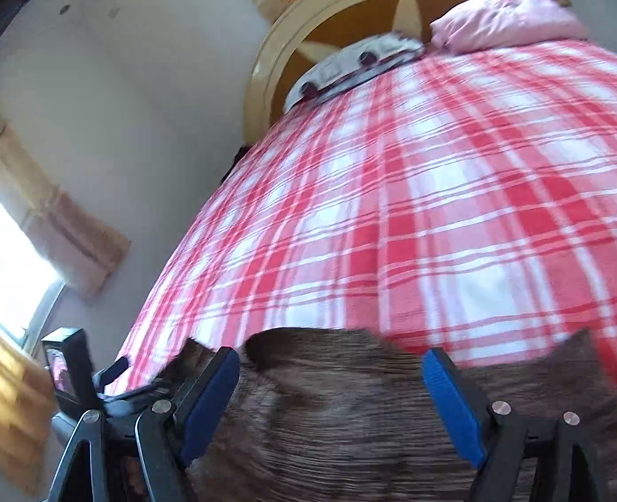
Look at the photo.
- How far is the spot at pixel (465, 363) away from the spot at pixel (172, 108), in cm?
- ~216 centimetres
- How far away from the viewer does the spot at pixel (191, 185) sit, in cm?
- ~180 centimetres
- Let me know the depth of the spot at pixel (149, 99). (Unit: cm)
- ~158 centimetres
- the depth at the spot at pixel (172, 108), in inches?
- ~64 inches
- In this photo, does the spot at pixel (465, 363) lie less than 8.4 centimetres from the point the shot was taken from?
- no
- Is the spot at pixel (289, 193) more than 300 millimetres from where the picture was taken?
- yes
